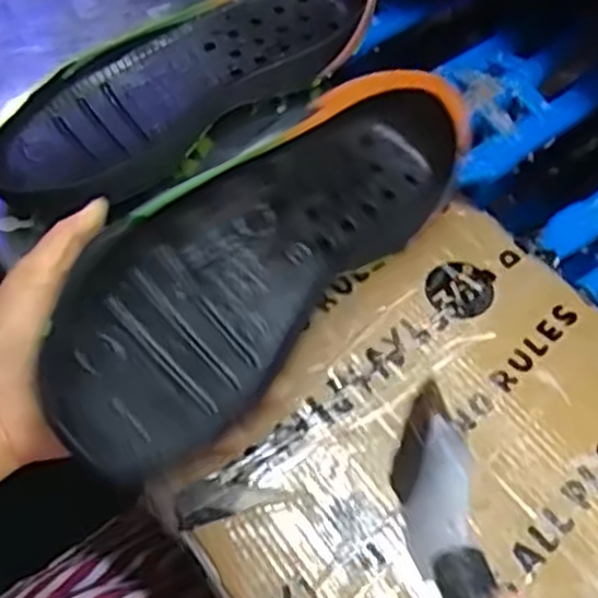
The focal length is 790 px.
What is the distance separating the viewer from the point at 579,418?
401mm

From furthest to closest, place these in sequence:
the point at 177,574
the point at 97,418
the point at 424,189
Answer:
1. the point at 177,574
2. the point at 424,189
3. the point at 97,418

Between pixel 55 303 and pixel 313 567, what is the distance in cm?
16.3

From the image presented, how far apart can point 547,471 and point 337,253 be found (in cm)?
13.8

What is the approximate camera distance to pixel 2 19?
551mm

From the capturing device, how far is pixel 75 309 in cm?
33.7

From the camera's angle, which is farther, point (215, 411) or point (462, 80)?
point (462, 80)

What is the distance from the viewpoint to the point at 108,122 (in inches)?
19.05

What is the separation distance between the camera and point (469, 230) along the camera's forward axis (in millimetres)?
452

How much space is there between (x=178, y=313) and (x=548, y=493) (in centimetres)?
18.5

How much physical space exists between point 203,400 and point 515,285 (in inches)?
7.33

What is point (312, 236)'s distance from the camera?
40.3cm

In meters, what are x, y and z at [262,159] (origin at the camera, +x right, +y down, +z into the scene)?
(-0.020, -0.075, 0.415)

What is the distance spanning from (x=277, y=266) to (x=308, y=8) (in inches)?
8.68

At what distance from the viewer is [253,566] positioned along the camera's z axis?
0.361 m

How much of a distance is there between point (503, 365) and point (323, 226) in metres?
0.112

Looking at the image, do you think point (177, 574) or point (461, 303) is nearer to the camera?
point (461, 303)

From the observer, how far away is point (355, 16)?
1.626 feet

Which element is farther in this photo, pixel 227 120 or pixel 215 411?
pixel 227 120

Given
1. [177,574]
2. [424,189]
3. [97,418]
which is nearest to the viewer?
[97,418]

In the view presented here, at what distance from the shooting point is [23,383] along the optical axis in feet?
1.046

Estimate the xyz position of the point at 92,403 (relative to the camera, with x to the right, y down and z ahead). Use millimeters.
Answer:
(-86, 43, 320)

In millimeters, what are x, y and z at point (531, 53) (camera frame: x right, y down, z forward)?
(163, -178, 583)
